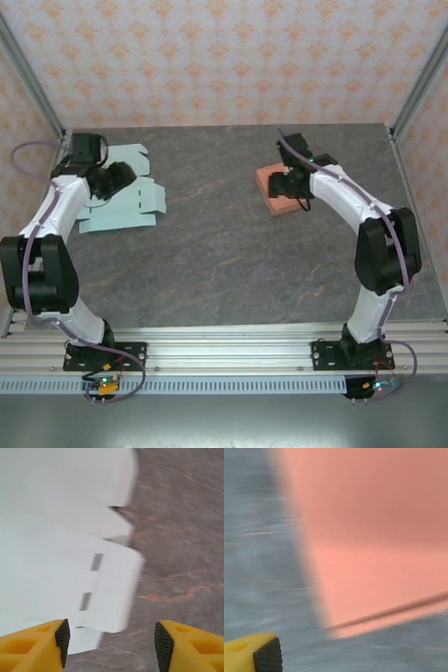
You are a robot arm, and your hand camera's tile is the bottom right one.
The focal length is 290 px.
In this image, the depth of point (407, 620) is roughly 19.5 centimetres.
From the viewpoint of this photo, point (264, 555) is 21.2 centimetres away.
The range from the camera to point (319, 603) is 20.6 centimetres.
The distance from point (439, 661) to point (271, 594) is 12.6 centimetres.
